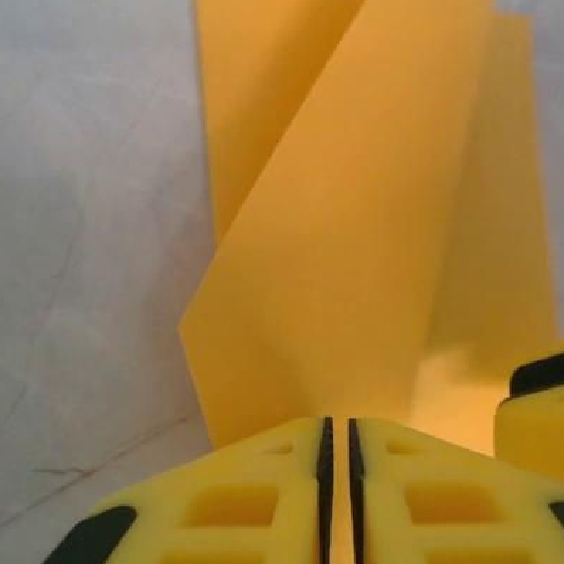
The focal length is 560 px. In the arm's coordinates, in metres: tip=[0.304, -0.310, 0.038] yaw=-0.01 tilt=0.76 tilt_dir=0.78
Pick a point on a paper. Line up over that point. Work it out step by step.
Paper: at (359, 220)
Where the gripper would land: (287, 420)
Gap right in the image ≈ 0.017 m
Gap up in the image ≈ 0.040 m
Image right, in the arm's axes = (cos(yaw), sin(yaw)) = (cos(-0.01), sin(-0.01)) = (1.000, -0.010)
Image up, in the arm's axes = (-sin(yaw), cos(yaw)) = (0.010, 1.000)
Move = gap right * image right + gap up * image up = 0.017 * (1.000, -0.010) + 0.040 * (0.010, 1.000) = (0.017, 0.040) m
Target = tip + move = (0.304, -0.310) + (0.017, 0.040) = (0.321, -0.270) m
Length of the move = sqrt(0.017^2 + 0.040^2) = 0.043 m
Lined up before moving (within 0.02 m)? 0.043 >= 0.02, so no
